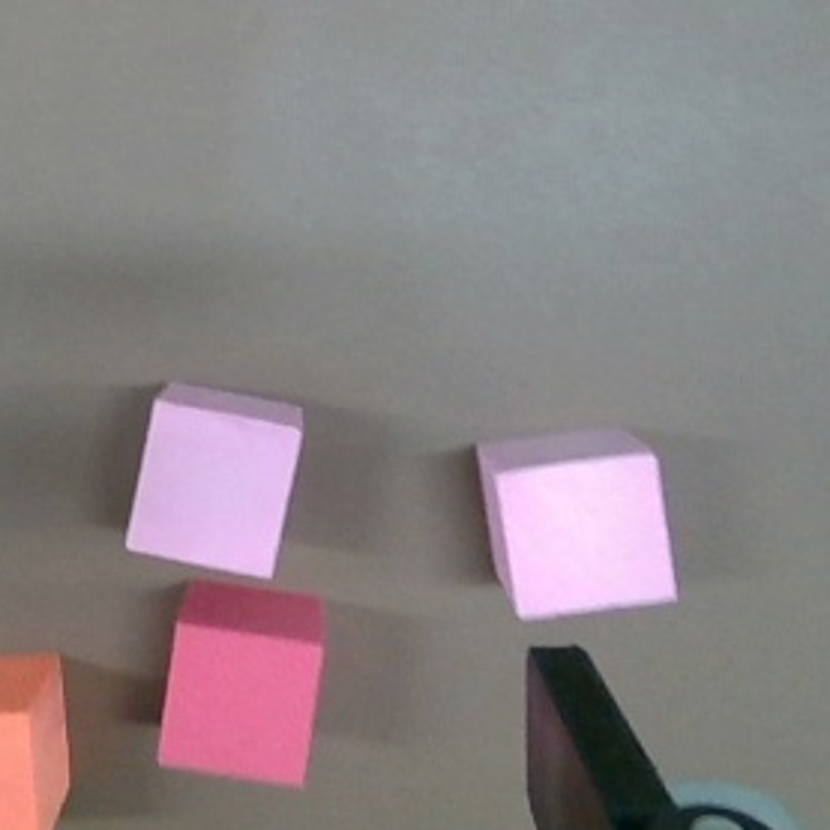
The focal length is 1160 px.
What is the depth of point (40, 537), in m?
0.53
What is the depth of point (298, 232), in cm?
51.5
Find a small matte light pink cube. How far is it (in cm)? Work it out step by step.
Location: (573, 501)
Edge pixels: (564, 435), (589, 610)
Size in pixels = sqrt((589 - 564)^2 + (610 - 435)^2) = 177 px
Real size ≈ 7.1 cm
Distance = focal length * real size / size in pixels = 1160 * 7.1 / 177 = 46.5 cm
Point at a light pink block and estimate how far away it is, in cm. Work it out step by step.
Location: (220, 450)
Edge pixels: (198, 565), (233, 398)
Size in pixels = sqrt((233 - 198)^2 + (565 - 398)^2) = 171 px
Real size ≈ 6.8 cm
Distance = focal length * real size / size in pixels = 1160 * 6.8 / 171 = 46.1 cm
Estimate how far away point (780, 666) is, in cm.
51.1
